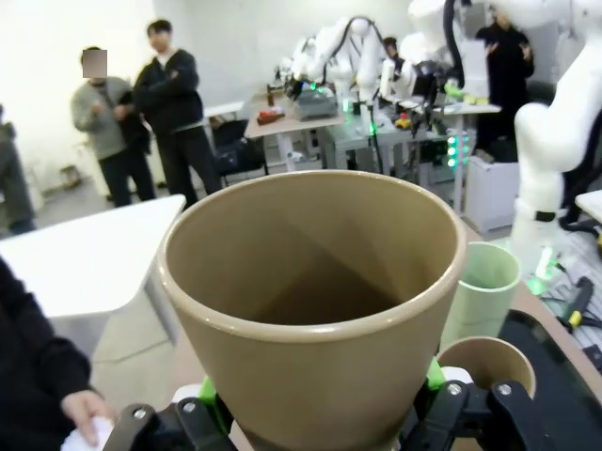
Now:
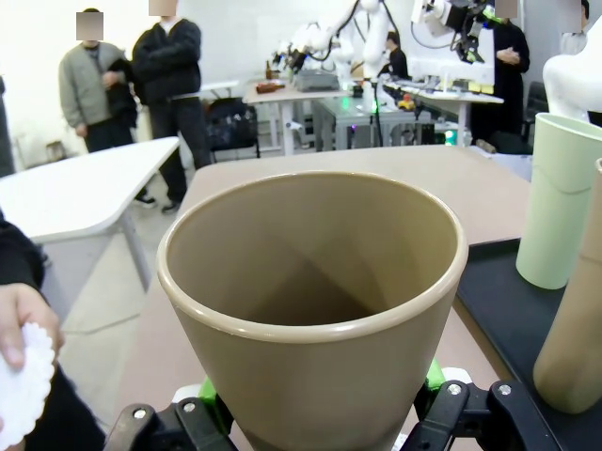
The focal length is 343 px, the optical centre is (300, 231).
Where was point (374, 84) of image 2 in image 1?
[370, 106]
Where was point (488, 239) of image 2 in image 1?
hidden
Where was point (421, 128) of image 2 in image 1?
[419, 146]
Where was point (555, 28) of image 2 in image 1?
[552, 24]
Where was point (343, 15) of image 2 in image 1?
[335, 40]
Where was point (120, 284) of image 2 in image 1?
[144, 312]
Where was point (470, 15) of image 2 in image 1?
[434, 85]
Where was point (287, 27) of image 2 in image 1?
[288, 38]
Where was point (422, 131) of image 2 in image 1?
[421, 149]
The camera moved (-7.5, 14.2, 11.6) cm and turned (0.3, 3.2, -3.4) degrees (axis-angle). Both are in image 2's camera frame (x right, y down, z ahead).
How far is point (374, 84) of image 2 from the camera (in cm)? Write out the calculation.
Same point in image 1: (370, 106)
Lens distortion: too large to triangulate
Estimated depth: about 180.3 cm
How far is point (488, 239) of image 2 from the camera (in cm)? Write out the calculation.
Same point in image 1: hidden, so can't triangulate
Estimated depth: about 36.7 cm
